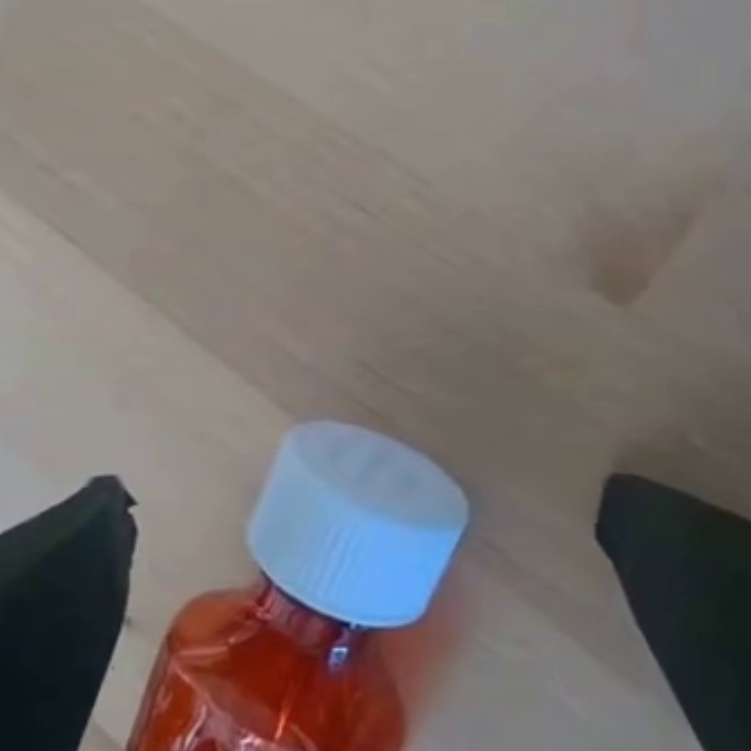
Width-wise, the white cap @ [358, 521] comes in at 3 cm.
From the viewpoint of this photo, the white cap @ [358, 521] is 9 cm away.
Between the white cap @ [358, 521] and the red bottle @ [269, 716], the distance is 3 cm.
